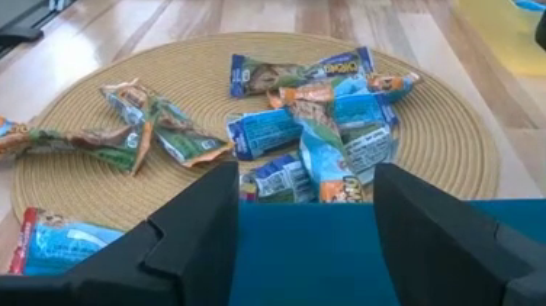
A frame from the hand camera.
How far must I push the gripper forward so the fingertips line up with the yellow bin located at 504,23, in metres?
0.376 metres
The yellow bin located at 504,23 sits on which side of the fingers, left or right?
right
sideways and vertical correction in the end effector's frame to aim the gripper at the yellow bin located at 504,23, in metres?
right: 0.234 metres; down: 0.041 metres
